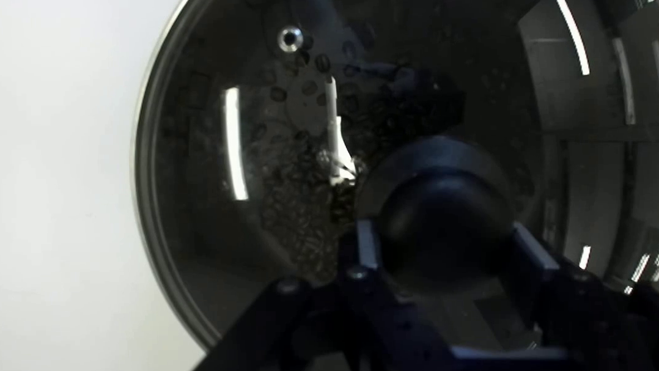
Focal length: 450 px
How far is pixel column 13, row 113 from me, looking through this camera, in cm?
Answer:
31.2cm
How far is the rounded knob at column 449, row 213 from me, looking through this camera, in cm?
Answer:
14.8cm
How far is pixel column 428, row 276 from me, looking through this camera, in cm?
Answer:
15.3cm
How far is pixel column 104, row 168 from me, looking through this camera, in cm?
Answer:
31.9cm
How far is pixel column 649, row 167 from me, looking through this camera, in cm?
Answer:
21.5cm
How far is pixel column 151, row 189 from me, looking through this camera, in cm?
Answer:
21.0cm
